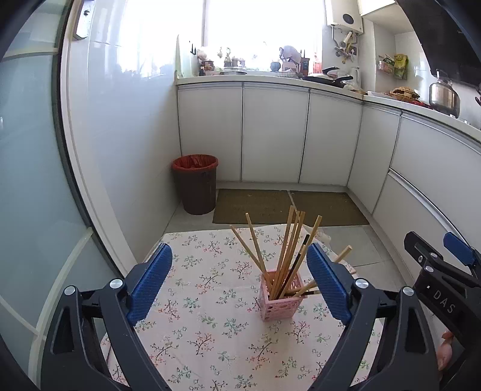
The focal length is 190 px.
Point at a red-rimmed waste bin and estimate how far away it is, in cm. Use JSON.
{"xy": [194, 171], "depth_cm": 91.3}
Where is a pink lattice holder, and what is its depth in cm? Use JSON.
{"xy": [273, 310], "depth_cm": 30.3}
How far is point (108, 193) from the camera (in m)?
0.480
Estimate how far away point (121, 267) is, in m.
0.374
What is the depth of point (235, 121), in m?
1.052
